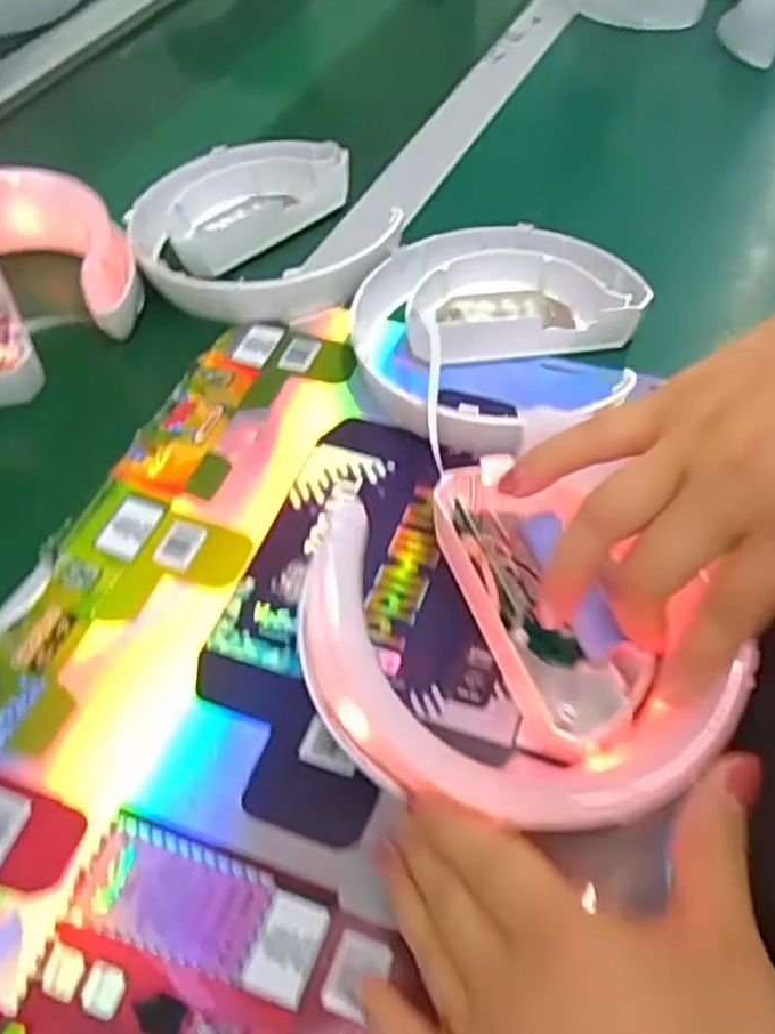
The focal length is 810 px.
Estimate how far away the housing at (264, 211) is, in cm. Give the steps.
Edges: (124, 220), (406, 220)
Physical size ≈ 17.8 cm
Apparent size = 406 - 124 = 282 px
Depth = focal length * physical size / apparent size = 810 * 17.8 / 282 = 51.1 cm
